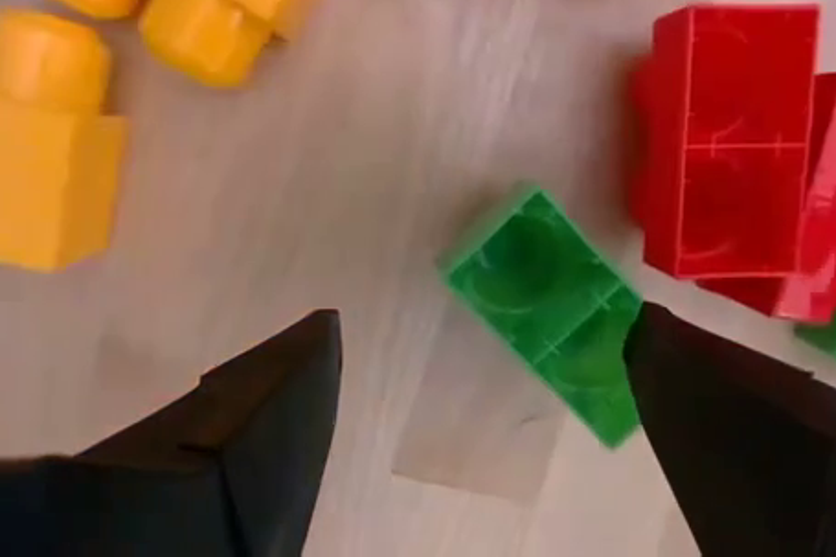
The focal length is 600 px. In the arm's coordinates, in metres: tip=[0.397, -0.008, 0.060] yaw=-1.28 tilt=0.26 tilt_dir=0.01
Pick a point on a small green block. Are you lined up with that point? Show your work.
Small green block: pixel (542, 309)
Going straight down, the gripper lands at: (452, 280)
Error right in the image: about 0.022 m
Error up in the image: about -0.006 m
Image right, in the arm's axes = (cos(yaw), sin(yaw)) = (cos(-1.28), sin(-1.28)) = (0.287, -0.958)
Image up, in the arm's axes = (-sin(yaw), cos(yaw)) = (0.958, 0.287)
Move = error right * image right + error up * image up = 0.022 * (0.287, -0.958) + (-0.006) * (0.958, 0.287) = (0.001, -0.023) m
New position = tip + move = (0.397, -0.008) + (0.001, -0.023) = (0.398, -0.031) m
Length of the move = sqrt(0.001^2 + (-0.023)^2) = 0.023 m
Lined up (within 0.02 m)? 0.023 >= 0.02, so no
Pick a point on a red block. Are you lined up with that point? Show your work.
Red block: pixel (735, 144)
Going straight down, the gripper lands at: (452, 280)
Error right in the image: about 0.069 m
Error up in the image: about 0.035 m
Image right, in the arm's axes = (cos(yaw), sin(yaw)) = (cos(-1.28), sin(-1.28)) = (0.287, -0.958)
Image up, in the arm's axes = (-sin(yaw), cos(yaw)) = (0.958, 0.287)
Move = error right * image right + error up * image up = 0.069 * (0.287, -0.958) + 0.035 * (0.958, 0.287) = (0.053, -0.056) m
New position = tip + move = (0.397, -0.008) + (0.053, -0.056) = (0.450, -0.064) m
Length of the move = sqrt(0.053^2 + (-0.056)^2) = 0.077 m
Lined up (within 0.02 m)? 0.077 >= 0.02, so no
